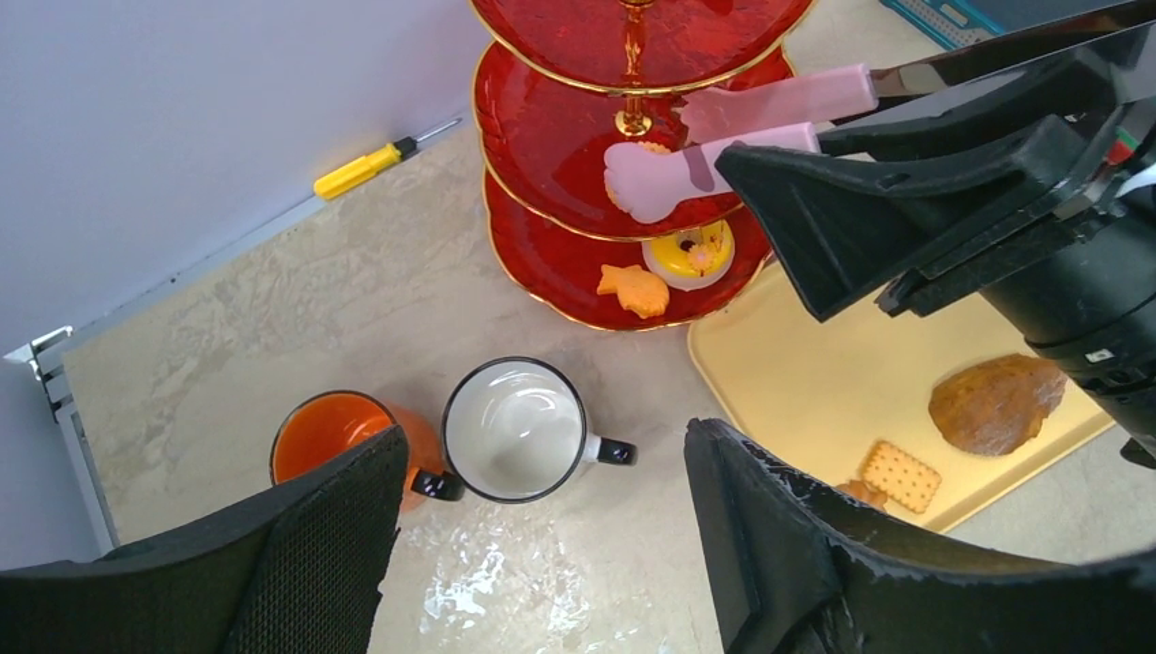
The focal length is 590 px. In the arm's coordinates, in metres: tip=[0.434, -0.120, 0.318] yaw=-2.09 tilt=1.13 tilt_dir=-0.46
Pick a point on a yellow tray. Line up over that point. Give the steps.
Yellow tray: pixel (821, 387)
Spot straight below the gripper: (616, 483)
Gap right in the image ≈ 0.152 m
Gap up in the image ≈ 0.068 m
Image right, in the arm's axes = (cos(yaw), sin(yaw)) = (cos(-2.09), sin(-2.09)) = (-0.496, -0.868)
Image up, in the arm's axes = (-sin(yaw), cos(yaw)) = (0.868, -0.496)
Move = gap right × image right + gap up × image up = 0.152 × (-0.496, -0.868) + 0.068 × (0.868, -0.496) = (-0.016, -0.166) m
Goal = tip + move = (0.434, -0.120) + (-0.016, -0.166) = (0.418, -0.286) m
Distance to move = √((-0.016)² + (-0.166)²) = 0.167 m
Lined up to begin with (within 0.02 m)? 0.167 ≥ 0.02, so no
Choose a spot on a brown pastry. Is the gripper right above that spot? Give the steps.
Brown pastry: pixel (993, 402)
Spot straight below the gripper: (616, 483)
Gap right in the image ≈ 0.259 m
Gap up in the image ≈ 0.052 m
Image right, in the arm's axes = (cos(yaw), sin(yaw)) = (cos(-2.09), sin(-2.09)) = (-0.496, -0.868)
Image up, in the arm's axes = (-sin(yaw), cos(yaw)) = (0.868, -0.496)
Move = gap right × image right + gap up × image up = 0.259 × (-0.496, -0.868) + 0.052 × (0.868, -0.496) = (-0.083, -0.251) m
Goal = tip + move = (0.434, -0.120) + (-0.083, -0.251) = (0.351, -0.371) m
Distance to move = √((-0.083)² + (-0.251)²) = 0.264 m
Lined up (within 0.02 m)? 0.264 ≥ 0.02, so no
